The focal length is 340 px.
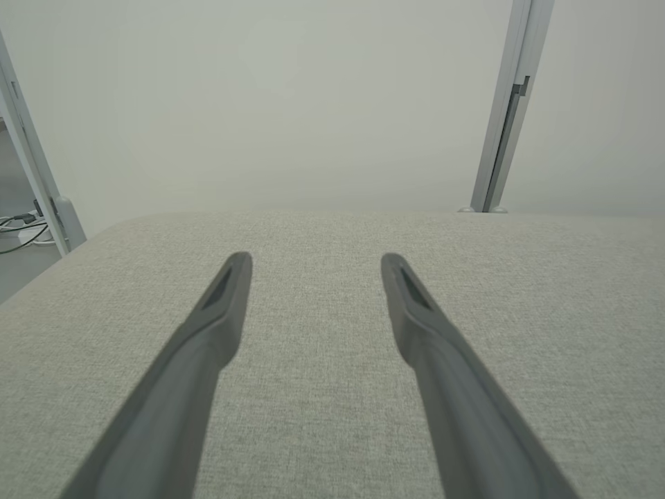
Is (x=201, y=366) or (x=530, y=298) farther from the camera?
(x=530, y=298)

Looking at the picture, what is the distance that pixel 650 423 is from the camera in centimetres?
19.2

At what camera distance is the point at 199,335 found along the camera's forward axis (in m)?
0.074

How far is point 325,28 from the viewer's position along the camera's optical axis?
588 mm

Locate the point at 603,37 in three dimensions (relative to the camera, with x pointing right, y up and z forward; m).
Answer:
(0.473, 0.370, 0.563)

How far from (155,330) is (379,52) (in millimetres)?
586

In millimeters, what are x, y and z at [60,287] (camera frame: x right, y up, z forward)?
(-267, -38, 324)

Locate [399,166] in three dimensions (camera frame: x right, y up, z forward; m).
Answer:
(0.141, 0.175, 0.710)

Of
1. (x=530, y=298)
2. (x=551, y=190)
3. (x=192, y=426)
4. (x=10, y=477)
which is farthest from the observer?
(x=551, y=190)

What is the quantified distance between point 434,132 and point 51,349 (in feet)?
2.187

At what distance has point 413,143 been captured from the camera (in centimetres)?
68.4

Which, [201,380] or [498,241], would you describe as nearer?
[201,380]

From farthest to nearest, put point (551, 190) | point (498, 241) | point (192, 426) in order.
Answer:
point (551, 190) → point (498, 241) → point (192, 426)

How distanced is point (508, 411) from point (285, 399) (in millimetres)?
171

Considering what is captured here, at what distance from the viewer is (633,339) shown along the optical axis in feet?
0.788

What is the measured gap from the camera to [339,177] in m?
0.736

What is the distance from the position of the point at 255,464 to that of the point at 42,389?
0.523 ft

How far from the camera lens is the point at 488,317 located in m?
0.262

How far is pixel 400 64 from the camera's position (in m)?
0.608

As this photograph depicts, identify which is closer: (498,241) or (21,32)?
(498,241)

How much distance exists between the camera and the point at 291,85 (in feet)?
2.112

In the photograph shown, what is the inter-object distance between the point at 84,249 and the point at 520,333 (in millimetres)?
462

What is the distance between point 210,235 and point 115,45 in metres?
0.528
